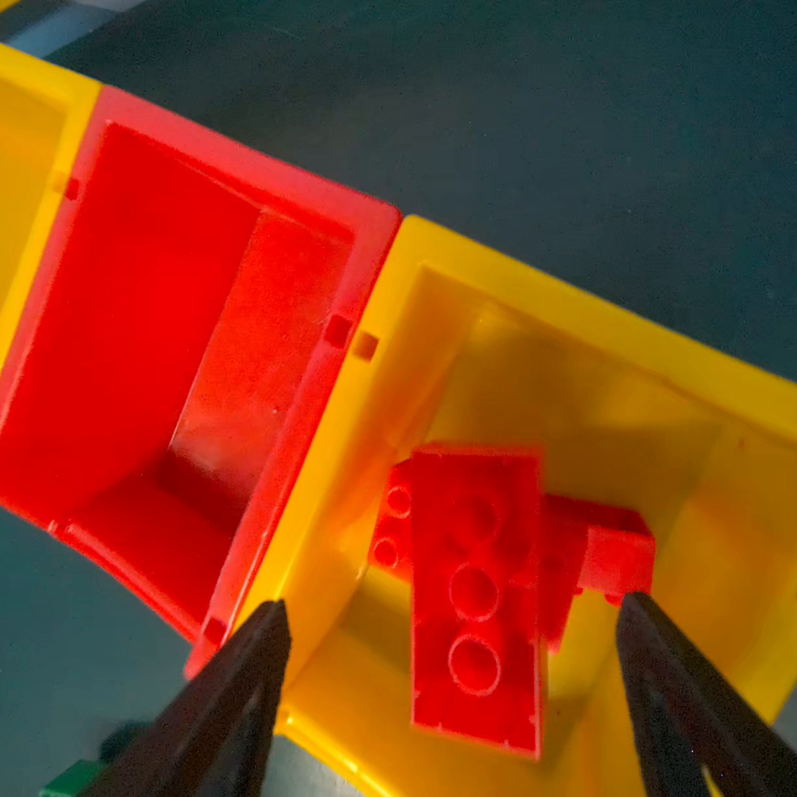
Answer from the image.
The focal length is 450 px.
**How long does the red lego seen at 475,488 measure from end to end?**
About 6.9 centimeters, I think.

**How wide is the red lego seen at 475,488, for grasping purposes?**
Just about 3.1 centimeters.

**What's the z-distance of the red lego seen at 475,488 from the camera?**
Maybe 11.1 centimeters.

